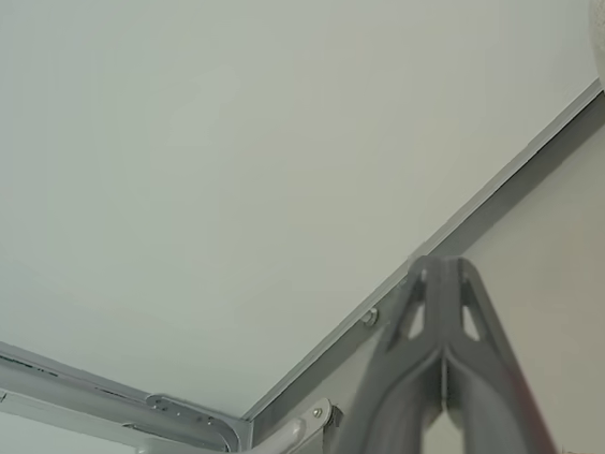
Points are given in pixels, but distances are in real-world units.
need distance point (314, 381) to point (268, 383)
Tell me briefly.
I get 9.4 cm.

Let me know the depth of point (175, 199). Tell me briefly.
That's 71.0 cm.

Quick check: how far is point (126, 322) from point (593, 380)? Tell me briefly.
They're about 63.8 cm apart.

Which is the closer of the two, point (593, 380) or point (126, 322)? Tell me briefly.
Point (593, 380) sits closer.

If I drew a straight line from point (85, 42) to point (539, 189), how long would it be? Tell me briefly.
Somewhere around 59.0 cm.

Does point (268, 383) lie beyond 50 cm of the camera?
yep

How far is point (539, 189) from me, looking through this camera? Tell me briefly.
Roughly 72.1 cm from the viewpoint.

